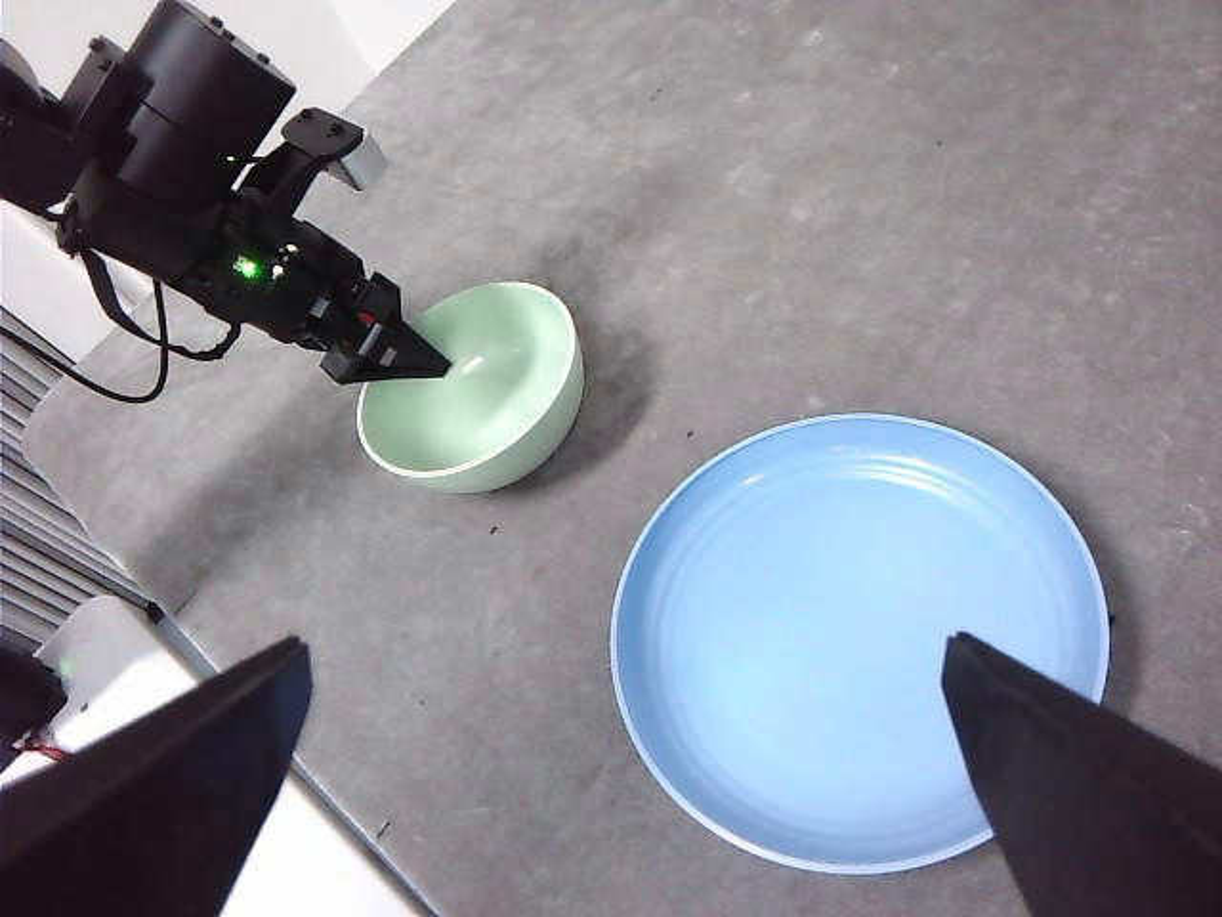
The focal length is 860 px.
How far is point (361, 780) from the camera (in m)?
0.418
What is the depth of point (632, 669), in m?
0.381
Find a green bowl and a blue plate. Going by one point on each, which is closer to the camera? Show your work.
Green bowl: pixel (472, 430), depth ≈ 52.0 cm
Blue plate: pixel (799, 583), depth ≈ 39.1 cm
Comparison: 39.1 < 52.0
Closer to the camera: blue plate
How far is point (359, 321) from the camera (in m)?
0.466
